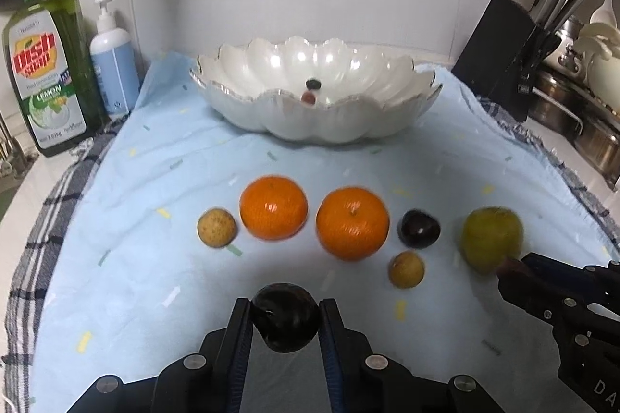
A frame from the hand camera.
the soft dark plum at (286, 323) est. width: 2.5cm
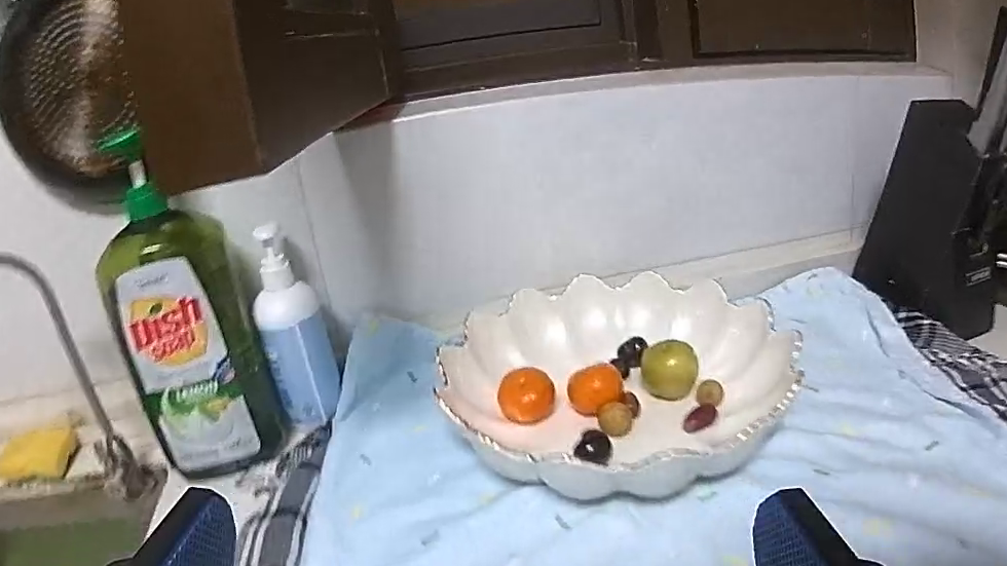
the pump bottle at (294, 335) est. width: 5.7cm
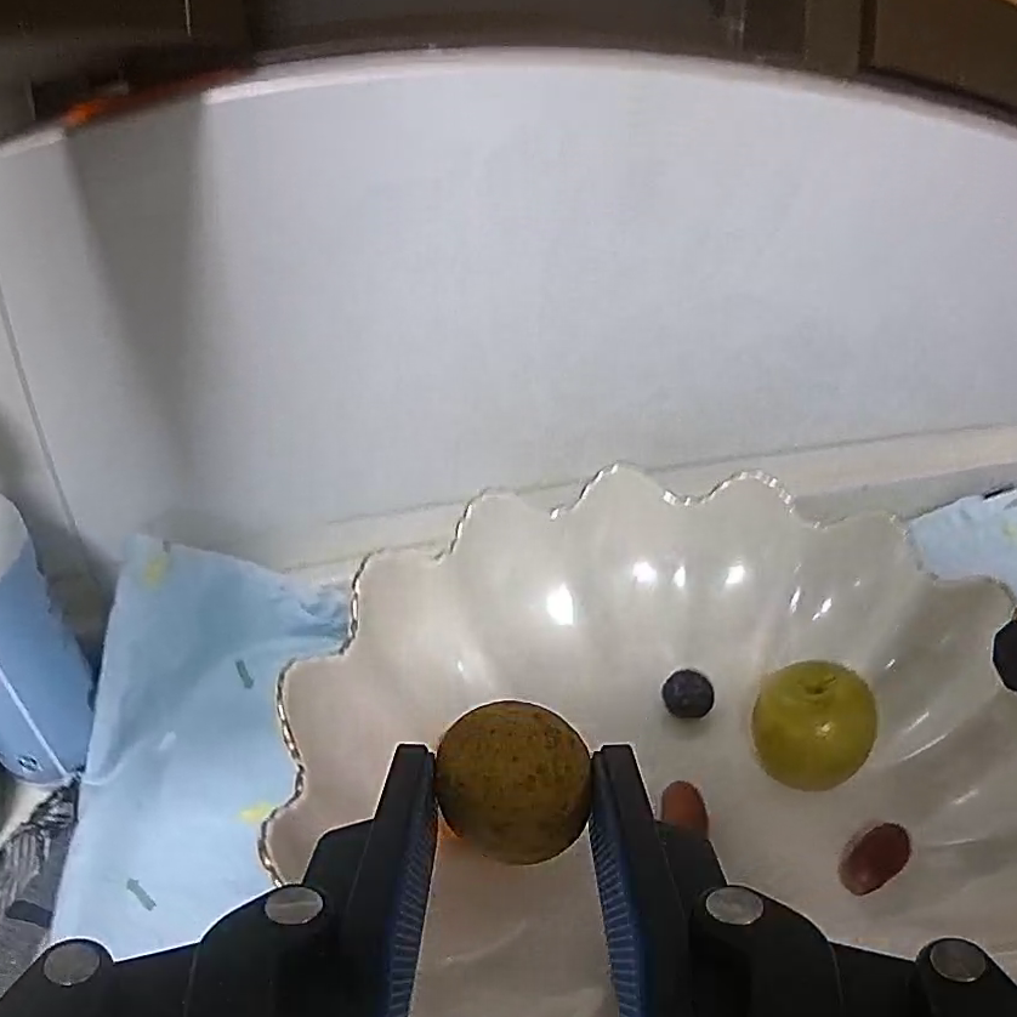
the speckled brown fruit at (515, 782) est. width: 2.4cm
